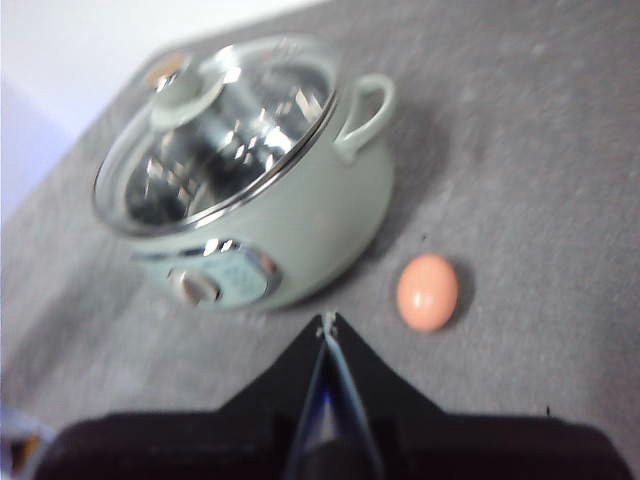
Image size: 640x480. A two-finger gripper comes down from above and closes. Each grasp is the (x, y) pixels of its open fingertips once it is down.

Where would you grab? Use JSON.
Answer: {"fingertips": [[393, 299], [475, 303]]}

